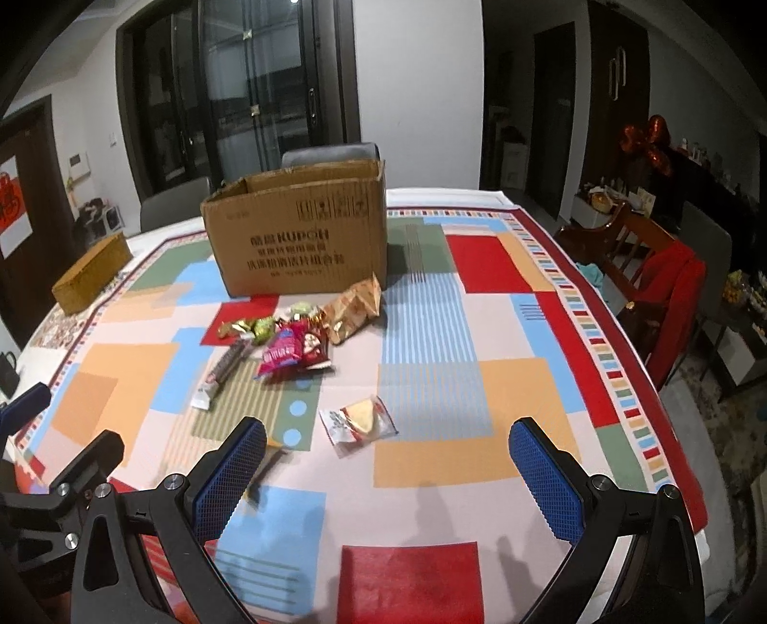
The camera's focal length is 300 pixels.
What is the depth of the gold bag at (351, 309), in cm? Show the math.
Physical size: about 4.5 cm
Opposite edges: (340, 293), (364, 326)
Size in the image = sqrt((364 - 340)^2 + (326 - 293)^2) = 41 px
Depth = focal length * physical size / size in the image = 300 * 4.5 / 41 = 32.9 cm
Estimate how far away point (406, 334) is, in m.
0.330
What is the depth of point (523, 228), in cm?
54.3
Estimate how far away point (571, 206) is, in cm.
207.6
